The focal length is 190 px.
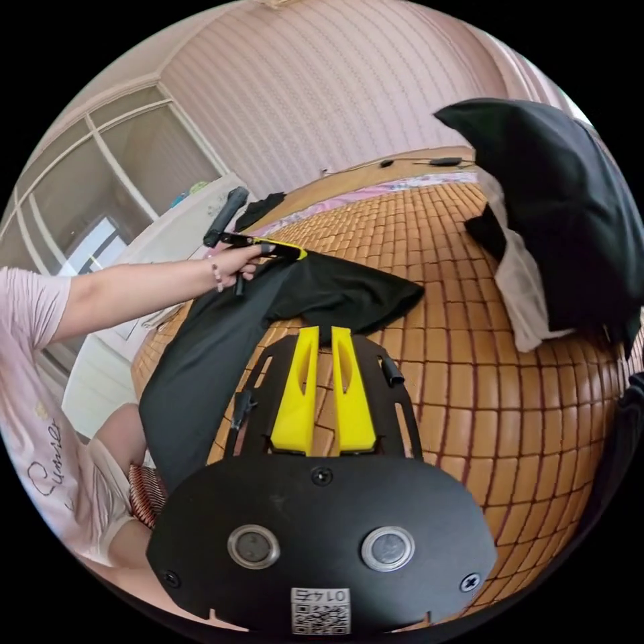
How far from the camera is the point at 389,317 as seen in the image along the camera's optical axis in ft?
0.707

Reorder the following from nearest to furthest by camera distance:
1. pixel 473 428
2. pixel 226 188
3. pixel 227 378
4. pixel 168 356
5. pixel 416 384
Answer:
pixel 473 428 < pixel 416 384 < pixel 227 378 < pixel 168 356 < pixel 226 188

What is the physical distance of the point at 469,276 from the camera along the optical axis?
0.631ft

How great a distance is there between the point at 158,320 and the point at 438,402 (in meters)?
1.034

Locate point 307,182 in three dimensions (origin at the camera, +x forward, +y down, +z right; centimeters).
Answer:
(143.6, -135.7, -14.4)

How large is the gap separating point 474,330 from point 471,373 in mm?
49

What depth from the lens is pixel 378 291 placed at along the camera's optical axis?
9.45 inches

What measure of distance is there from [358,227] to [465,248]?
0.828 feet

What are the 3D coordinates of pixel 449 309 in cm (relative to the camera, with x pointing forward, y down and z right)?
(18.3, -2.1, 14.2)

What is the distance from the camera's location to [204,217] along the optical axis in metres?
1.266

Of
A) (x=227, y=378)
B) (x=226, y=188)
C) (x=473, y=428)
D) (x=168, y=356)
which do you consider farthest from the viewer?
(x=226, y=188)

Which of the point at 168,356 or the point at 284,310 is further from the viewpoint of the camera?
the point at 168,356

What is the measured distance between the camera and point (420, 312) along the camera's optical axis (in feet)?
0.654

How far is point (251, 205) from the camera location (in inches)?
54.52

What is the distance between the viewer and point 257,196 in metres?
1.670

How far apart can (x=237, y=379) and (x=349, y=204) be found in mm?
607

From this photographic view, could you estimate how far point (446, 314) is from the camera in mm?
182

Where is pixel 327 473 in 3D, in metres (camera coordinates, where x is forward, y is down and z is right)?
(0.045, 0.042, 0.001)

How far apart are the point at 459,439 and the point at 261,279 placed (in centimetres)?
45.3

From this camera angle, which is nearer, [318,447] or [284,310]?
[318,447]

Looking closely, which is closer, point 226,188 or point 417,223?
point 417,223

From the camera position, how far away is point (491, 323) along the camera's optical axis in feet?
0.489

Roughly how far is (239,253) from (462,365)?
38.0cm
